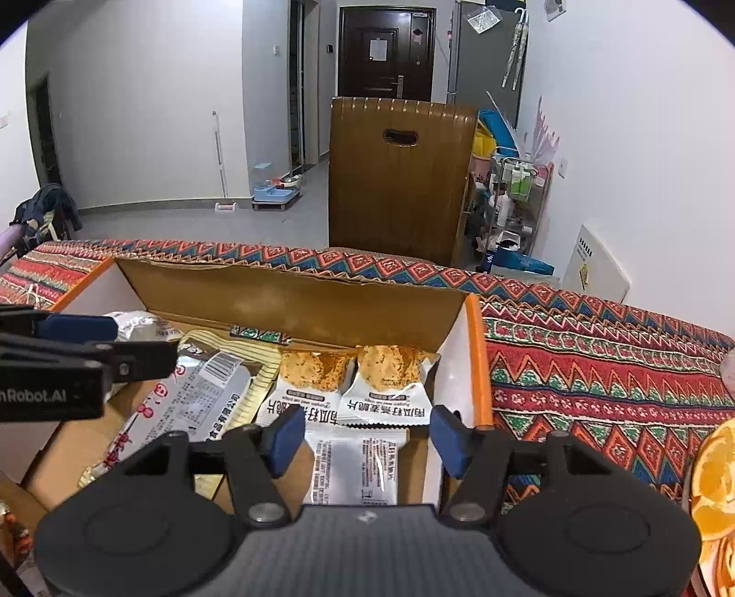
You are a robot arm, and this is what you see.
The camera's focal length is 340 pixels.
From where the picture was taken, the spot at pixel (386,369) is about 22.9 cm away.
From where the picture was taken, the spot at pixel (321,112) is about 339.8 cm away.
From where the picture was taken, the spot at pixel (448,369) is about 21.6 cm away.
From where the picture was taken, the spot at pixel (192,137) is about 211.6 cm away.
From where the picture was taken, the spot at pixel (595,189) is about 92.6 cm away.
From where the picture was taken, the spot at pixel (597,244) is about 89.8 cm away.
